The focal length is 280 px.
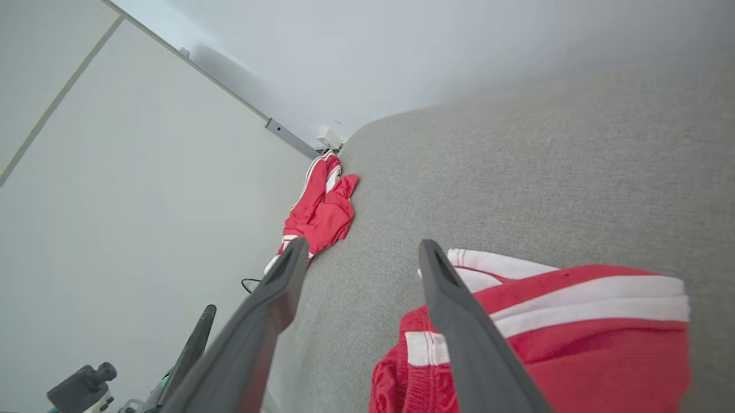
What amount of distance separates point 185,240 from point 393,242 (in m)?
0.693

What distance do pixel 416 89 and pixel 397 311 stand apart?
64.1 centimetres

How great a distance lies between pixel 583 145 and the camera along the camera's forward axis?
0.744 ft

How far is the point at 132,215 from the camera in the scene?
69.6 cm

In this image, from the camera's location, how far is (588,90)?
0.255 meters

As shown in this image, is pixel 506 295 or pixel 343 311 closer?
pixel 506 295

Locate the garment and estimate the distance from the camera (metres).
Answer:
[574, 345], 0.133 metres

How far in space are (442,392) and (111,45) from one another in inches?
38.63

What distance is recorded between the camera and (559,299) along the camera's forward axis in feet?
0.484

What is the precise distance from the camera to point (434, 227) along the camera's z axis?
11.15 inches

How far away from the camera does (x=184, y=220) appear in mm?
762

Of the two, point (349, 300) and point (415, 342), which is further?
point (349, 300)

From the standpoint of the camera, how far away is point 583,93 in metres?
0.257

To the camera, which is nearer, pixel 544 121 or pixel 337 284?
pixel 544 121

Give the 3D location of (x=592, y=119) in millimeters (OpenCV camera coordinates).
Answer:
(196, -75, 236)

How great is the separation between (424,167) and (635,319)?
0.801 feet

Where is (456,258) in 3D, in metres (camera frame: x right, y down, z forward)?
(0.079, 0.045, 0.240)

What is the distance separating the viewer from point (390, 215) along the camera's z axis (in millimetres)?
336
